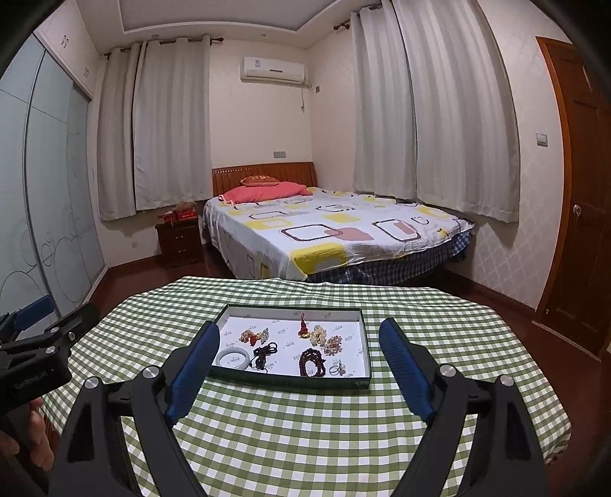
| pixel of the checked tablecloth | x=305, y=427 |
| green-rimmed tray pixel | x=364, y=355 |
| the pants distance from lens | no pants in view |
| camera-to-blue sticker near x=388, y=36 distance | not found |
